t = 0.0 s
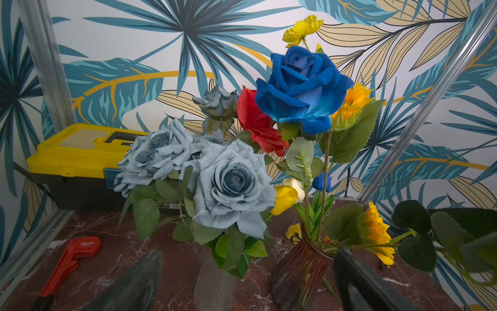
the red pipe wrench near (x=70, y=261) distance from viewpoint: 36.3 cm
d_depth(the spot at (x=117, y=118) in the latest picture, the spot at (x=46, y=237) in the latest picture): 11.8 cm
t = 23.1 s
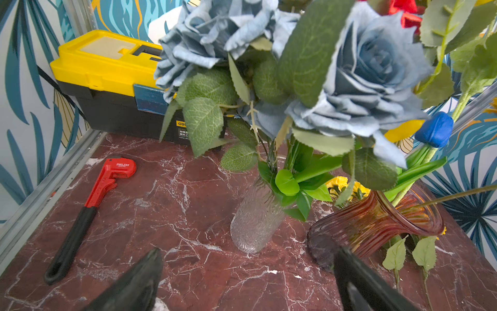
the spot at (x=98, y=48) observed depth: 35.7 cm
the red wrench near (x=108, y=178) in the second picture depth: 35.6 cm
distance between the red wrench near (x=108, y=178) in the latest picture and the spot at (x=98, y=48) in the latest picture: 25.0 cm
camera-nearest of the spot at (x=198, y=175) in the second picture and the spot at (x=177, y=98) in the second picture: the spot at (x=177, y=98) in the second picture
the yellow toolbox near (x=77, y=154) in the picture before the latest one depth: 39.6 cm
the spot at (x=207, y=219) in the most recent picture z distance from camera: 37.4 cm
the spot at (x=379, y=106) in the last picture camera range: 8.4 cm
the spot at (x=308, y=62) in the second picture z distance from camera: 7.0 cm
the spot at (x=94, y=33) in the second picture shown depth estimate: 39.1 cm
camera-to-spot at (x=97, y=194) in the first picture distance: 44.6 cm
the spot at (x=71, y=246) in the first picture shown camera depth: 38.3 cm
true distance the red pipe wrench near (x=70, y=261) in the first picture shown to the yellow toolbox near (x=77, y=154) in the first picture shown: 21.4 cm
